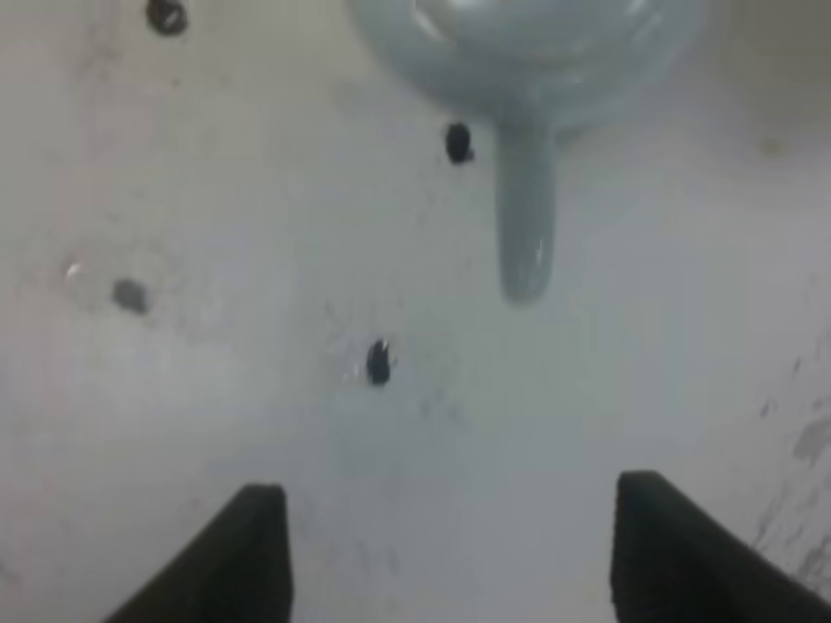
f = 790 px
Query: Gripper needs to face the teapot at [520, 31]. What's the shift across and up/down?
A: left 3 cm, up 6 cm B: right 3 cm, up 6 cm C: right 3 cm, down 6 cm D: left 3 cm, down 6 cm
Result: B
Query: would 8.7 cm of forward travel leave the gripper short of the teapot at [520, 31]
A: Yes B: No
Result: A
